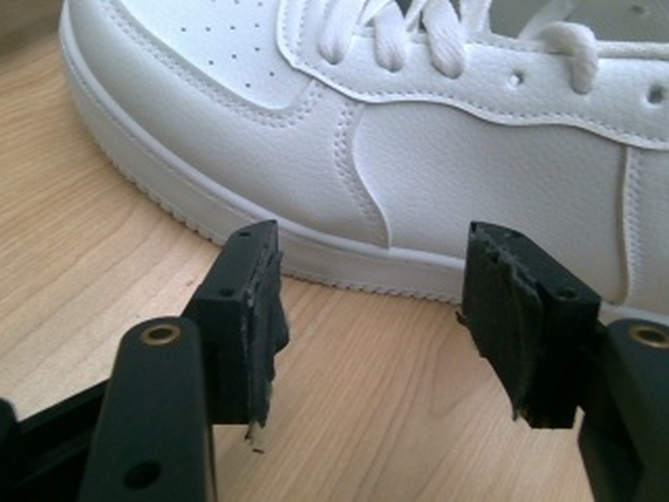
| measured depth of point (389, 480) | 15 cm |
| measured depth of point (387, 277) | 16 cm |
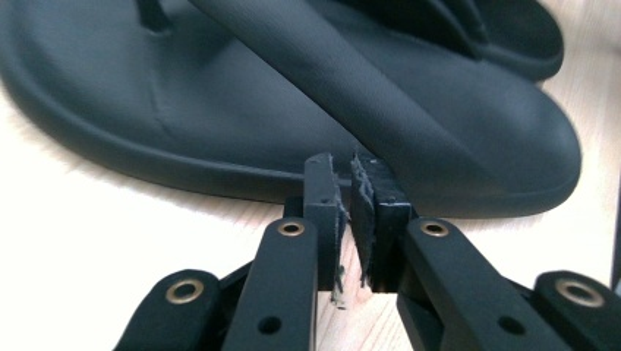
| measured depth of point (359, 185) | 9 cm |
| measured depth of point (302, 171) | 12 cm |
